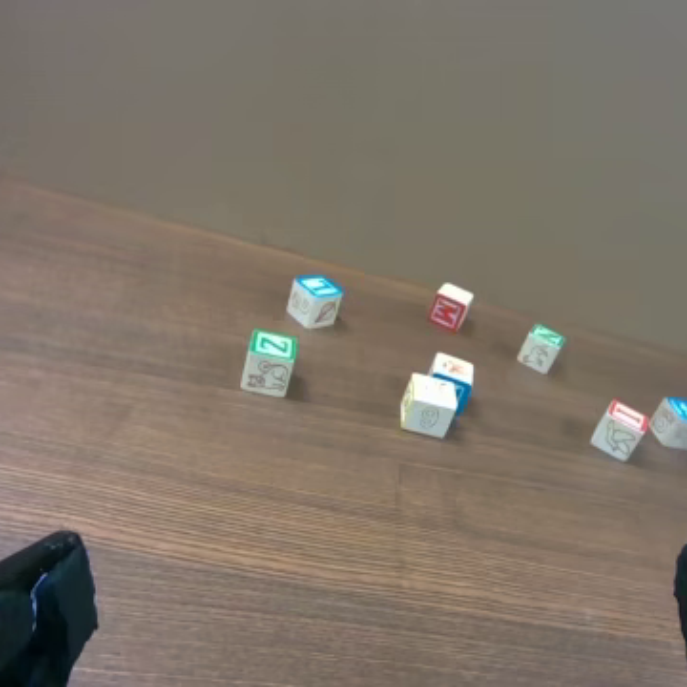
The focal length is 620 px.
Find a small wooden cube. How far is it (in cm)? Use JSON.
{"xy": [273, 346], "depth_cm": 40.0}
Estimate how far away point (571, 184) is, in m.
0.586
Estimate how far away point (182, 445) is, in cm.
34.3
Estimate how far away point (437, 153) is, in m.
0.568
